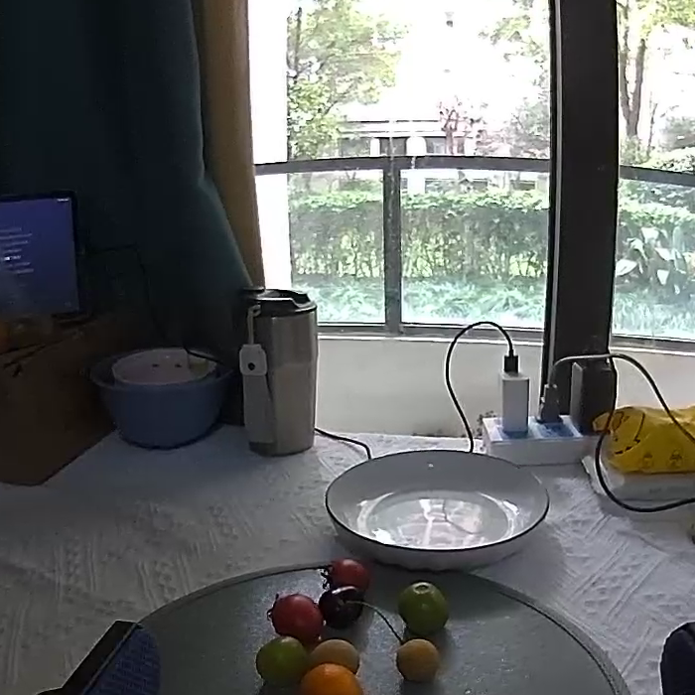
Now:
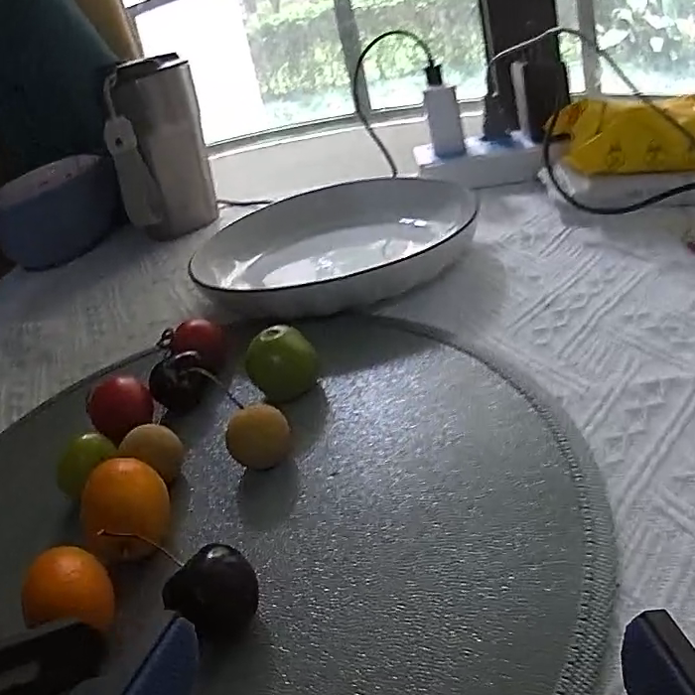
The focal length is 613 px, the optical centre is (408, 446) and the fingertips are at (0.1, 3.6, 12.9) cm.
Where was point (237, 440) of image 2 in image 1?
[407, 661]
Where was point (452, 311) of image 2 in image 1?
[528, 579]
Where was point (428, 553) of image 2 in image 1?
out of view
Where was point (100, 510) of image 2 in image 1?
out of view
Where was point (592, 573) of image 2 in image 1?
out of view
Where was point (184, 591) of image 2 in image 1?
out of view
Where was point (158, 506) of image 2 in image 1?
out of view
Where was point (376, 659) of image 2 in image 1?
out of view
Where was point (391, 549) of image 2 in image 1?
out of view
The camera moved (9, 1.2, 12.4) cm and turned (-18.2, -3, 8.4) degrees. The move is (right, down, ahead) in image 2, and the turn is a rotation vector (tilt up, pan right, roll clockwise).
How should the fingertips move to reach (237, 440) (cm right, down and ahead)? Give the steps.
In image 1: (407, 661)
Lens distortion: small
With the camera's turn undone = (407, 661) rotated by (18.2, 3, -8.4) degrees = (454, 455)
Parallax in x = 454 - 237 = 217 px
Pixels from centre = 454 - 408 = 46 px
Depth = (focal length * move right - pixels from centre * move ahead) / parallax = (613 * 9 - 46 * 12.4) / 217 = (5517 - 570.4) / 217 = 4946.6 / 217 = 22.8 cm
Right of the camera ≈ -6.5 cm
Down from the camera ≈ -0.3 cm
From the fingertips = (right, down, depth) - fingertips = (-6.5, -0.3, 22.8) - (0.1, 3.6, 12.9) = (-6.6, -3.9, 9.9) cm
Is that point where the fingertips would close? no
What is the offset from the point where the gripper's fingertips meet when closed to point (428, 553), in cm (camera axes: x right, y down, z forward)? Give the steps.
In image 1: out of view, so can't triangulate
Depth ≈ 18.7 cm
Right of the camera = (x - centre x) * depth / focal length = (428 - 408) * 18.7 / 613 = 0.6 cm
Down from the camera = (y - centre y) * depth / focal length = (553 - 446) * 18.7 / 613 = 3.3 cm
From the fingertips = (right, down, depth) - fingertips = (0.6, 3.3, 18.7) - (0.1, 3.6, 12.9) = (0.5, -0.3, 5.8) cm
Is that point where the fingertips would close? no
